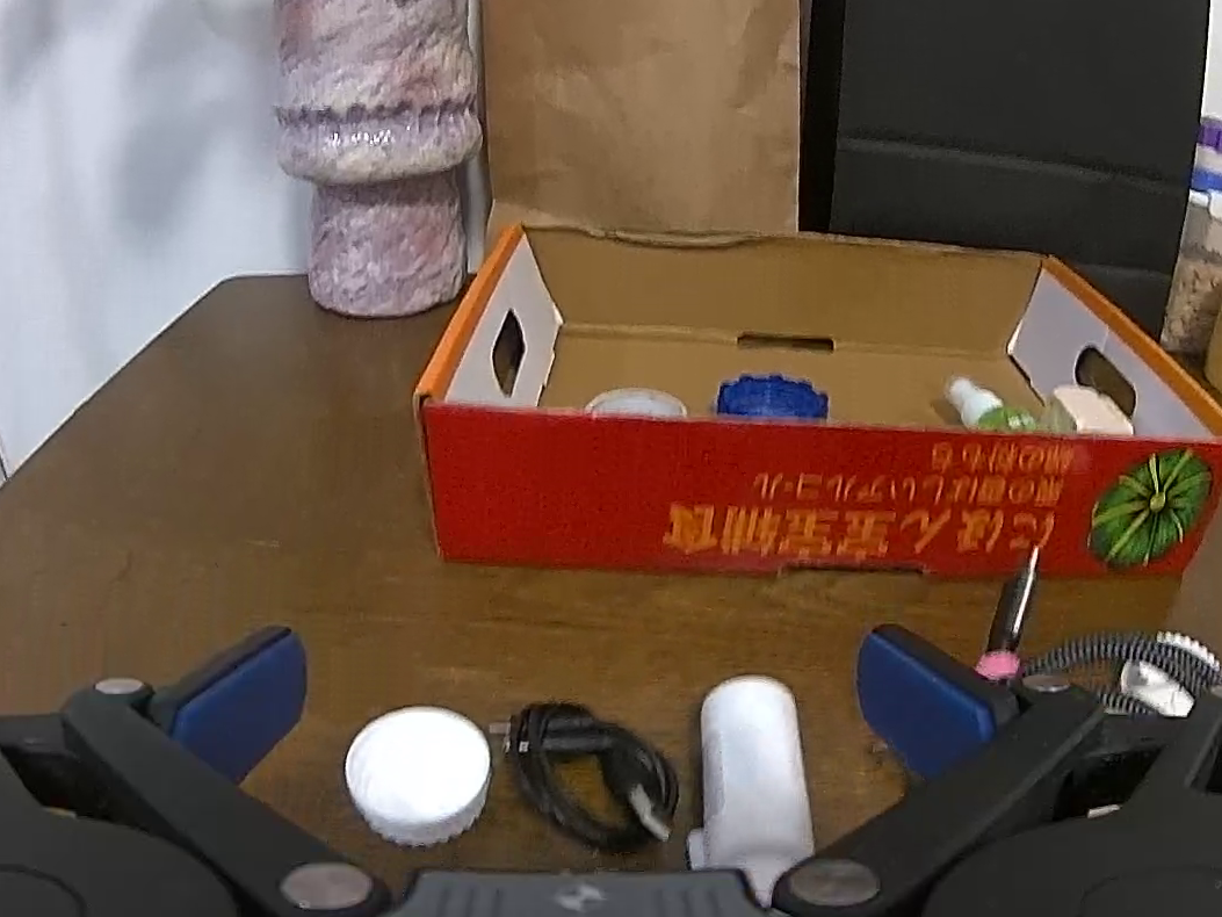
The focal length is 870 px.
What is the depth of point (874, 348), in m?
0.516
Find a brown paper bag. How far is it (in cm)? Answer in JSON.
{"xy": [643, 35], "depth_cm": 50.7}
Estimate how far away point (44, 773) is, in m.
0.079
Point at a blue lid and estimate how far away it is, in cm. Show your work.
Position in the image: (792, 396)
Edges: (718, 394), (827, 398)
Apparent size = √((827 - 718)² + (398 - 394)²) = 109 px
True size ≈ 5.5 cm
Distance = focal length · true size / apparent size = 870 · 5.5 / 109 = 43.9 cm
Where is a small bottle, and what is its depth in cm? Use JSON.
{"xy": [971, 396], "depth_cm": 41.1}
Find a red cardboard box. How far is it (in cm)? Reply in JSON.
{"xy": [533, 479], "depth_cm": 31.1}
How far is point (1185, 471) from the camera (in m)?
0.287
